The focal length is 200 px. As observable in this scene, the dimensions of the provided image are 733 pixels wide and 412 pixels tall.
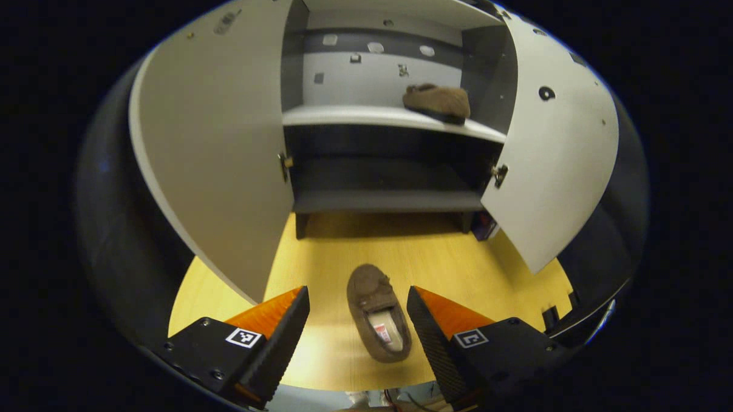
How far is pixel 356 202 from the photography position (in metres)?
0.39

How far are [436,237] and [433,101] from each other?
1.232ft

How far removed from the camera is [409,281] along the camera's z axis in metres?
0.36

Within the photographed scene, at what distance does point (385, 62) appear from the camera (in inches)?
15.20

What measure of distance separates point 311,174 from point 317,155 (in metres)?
0.13

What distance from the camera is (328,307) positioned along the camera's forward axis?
308 mm

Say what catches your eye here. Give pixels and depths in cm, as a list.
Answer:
- open shoe cabinet [388, 199]: 40.4 cm
- wooden floor [334, 255]: 41.1 cm

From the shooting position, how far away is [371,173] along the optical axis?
0.49m

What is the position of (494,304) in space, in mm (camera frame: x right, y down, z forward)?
(291, 247, 311)

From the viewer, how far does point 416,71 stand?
0.41 metres

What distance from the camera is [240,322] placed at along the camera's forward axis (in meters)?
0.07

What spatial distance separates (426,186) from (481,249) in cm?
26.4

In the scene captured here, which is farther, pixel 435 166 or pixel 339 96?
pixel 435 166

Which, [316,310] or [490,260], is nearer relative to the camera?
[316,310]

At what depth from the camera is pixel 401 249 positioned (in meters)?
0.45

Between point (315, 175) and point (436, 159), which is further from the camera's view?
point (436, 159)

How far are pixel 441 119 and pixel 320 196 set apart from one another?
0.969 ft

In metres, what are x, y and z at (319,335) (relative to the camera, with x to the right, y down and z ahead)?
(-0.080, 0.255, 0.260)
